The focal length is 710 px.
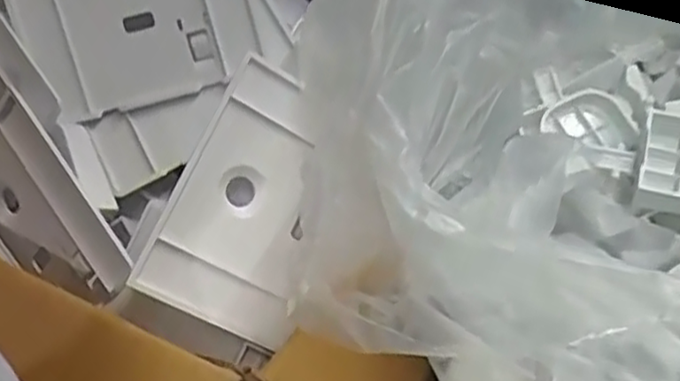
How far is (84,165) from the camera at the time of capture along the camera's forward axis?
0.455 meters

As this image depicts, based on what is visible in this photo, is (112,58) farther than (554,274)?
Yes

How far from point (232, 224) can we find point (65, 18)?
18.6 cm

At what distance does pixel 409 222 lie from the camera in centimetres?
30.1

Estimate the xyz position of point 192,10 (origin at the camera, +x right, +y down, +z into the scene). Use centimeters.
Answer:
(-10.1, -12.4, 48.5)

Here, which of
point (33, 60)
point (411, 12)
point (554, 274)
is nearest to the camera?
point (554, 274)

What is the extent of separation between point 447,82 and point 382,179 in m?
0.073

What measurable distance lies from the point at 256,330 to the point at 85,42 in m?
0.227

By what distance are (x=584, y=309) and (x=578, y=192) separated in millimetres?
85

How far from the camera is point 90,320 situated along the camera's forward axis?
378 mm

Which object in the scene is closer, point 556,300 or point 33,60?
point 556,300

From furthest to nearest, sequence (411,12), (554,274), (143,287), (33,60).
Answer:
(33,60) → (143,287) → (411,12) → (554,274)

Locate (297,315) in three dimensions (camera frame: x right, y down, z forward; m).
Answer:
(-0.020, 0.057, 0.321)

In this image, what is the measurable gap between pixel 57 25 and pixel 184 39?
84 mm

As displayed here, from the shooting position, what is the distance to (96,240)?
421 millimetres

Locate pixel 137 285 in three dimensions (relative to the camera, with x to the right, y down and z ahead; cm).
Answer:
(-11.6, 5.5, 40.4)

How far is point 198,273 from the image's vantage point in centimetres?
41.8

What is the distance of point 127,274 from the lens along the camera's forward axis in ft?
1.356

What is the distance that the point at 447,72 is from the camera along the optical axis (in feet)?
1.140

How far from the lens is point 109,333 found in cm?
37.3

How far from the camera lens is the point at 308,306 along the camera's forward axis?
31.3cm

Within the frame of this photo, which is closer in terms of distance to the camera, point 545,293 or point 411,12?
point 545,293

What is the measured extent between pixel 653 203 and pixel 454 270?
11.1 cm
